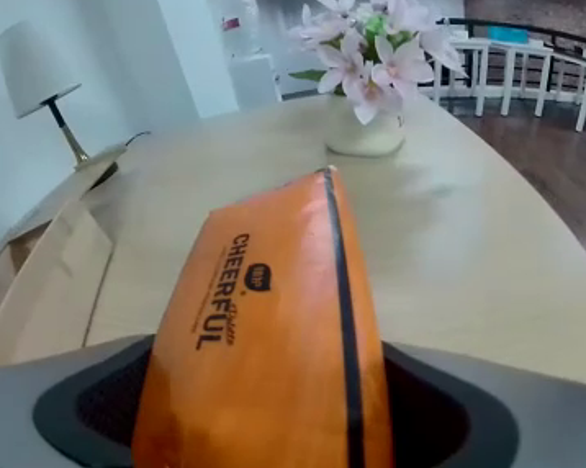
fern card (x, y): No fern card in view
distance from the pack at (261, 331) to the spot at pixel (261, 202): 6.9 cm
